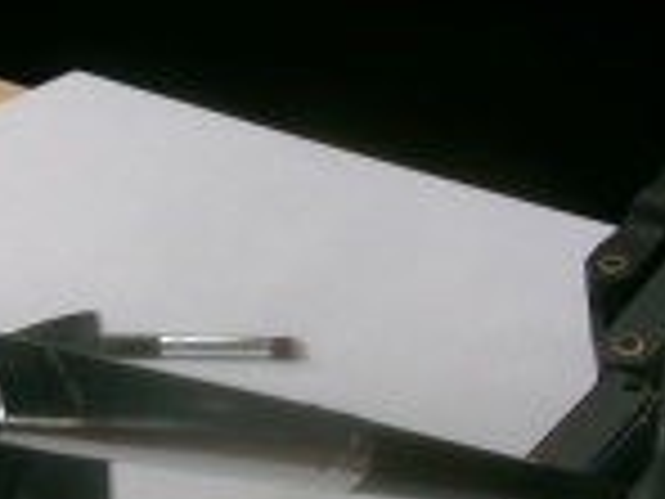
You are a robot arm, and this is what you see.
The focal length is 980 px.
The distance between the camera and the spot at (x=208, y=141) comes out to five hundred eighteen millimetres.
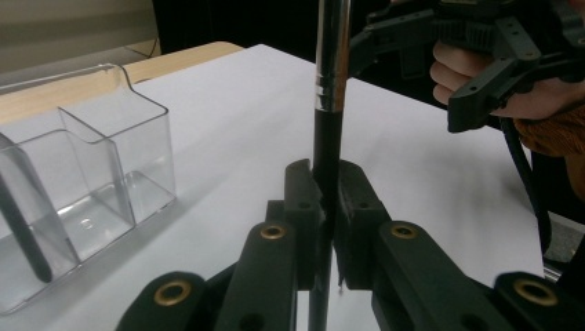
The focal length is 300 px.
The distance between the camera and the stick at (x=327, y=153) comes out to seventy-four millimetres.
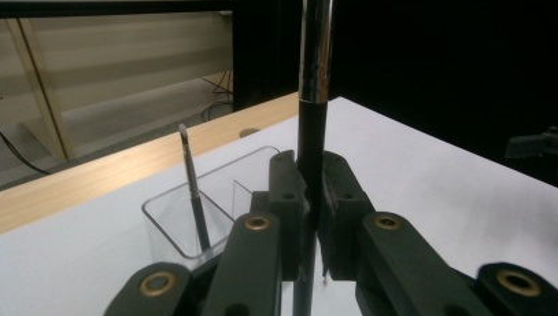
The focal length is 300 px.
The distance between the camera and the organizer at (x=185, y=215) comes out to two hundred twenty-nine millimetres.
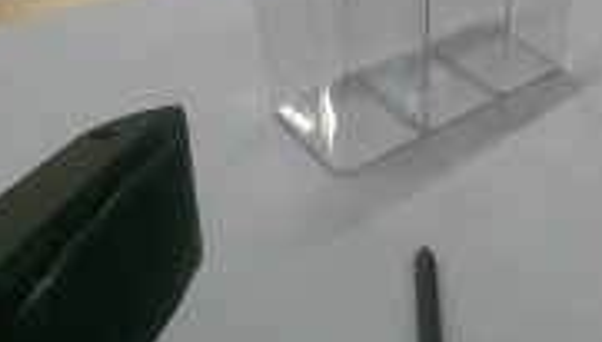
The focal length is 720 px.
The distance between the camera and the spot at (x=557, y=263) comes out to two hundred forty millimetres.
